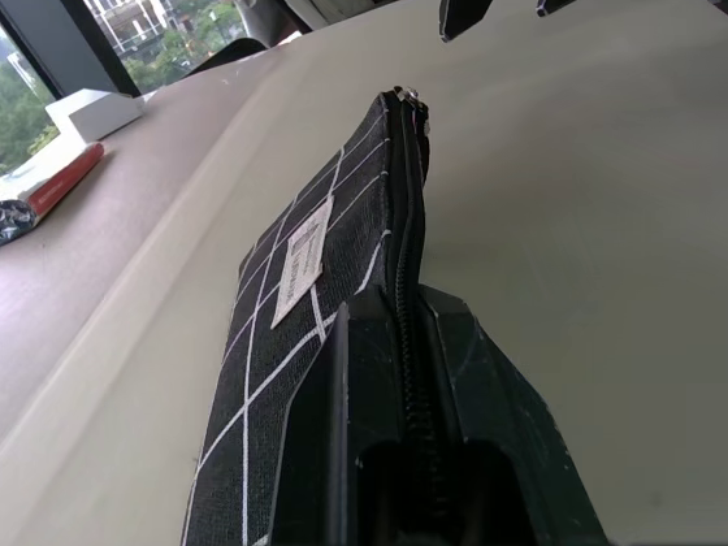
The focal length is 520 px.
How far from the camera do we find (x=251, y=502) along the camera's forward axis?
0.373 ft

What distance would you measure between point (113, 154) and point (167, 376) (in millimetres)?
424

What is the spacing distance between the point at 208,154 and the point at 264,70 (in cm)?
21.5

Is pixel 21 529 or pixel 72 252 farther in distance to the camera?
pixel 72 252

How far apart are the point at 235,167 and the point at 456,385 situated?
37.0 cm

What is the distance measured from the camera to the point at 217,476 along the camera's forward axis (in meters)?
0.13

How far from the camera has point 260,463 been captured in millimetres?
119

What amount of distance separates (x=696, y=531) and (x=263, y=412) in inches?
4.37

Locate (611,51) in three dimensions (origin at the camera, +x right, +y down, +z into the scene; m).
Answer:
(0.156, -0.141, 0.327)

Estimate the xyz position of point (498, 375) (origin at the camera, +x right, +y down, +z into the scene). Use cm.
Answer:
(1.8, 1.4, 7.0)

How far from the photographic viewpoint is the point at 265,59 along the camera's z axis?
0.67 metres

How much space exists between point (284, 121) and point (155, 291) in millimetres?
213

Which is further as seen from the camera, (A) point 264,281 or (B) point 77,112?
(B) point 77,112

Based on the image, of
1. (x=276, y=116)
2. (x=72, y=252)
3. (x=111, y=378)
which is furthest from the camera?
(x=276, y=116)

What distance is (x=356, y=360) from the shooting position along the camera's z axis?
0.07 metres

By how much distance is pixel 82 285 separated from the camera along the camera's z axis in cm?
33.7

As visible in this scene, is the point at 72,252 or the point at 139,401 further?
the point at 72,252

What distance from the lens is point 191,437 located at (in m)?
0.20

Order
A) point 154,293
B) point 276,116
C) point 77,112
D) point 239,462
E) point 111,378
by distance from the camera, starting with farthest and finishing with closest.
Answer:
1. point 77,112
2. point 276,116
3. point 154,293
4. point 111,378
5. point 239,462

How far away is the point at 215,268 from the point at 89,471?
0.12m

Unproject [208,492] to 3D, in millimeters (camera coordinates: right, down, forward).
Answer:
(-40, 57, 130)

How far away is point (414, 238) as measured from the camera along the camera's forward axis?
117 millimetres

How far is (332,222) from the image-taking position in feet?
0.54
